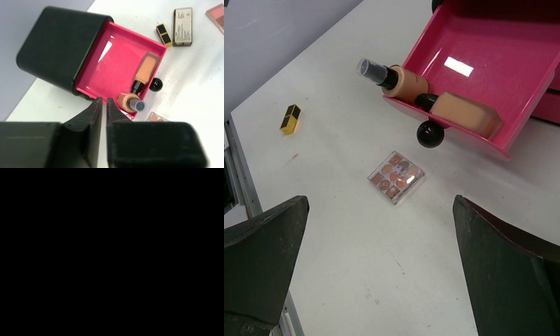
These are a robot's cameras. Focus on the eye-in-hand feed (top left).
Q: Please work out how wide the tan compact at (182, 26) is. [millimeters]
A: ~52 mm
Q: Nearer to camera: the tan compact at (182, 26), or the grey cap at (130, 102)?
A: the grey cap
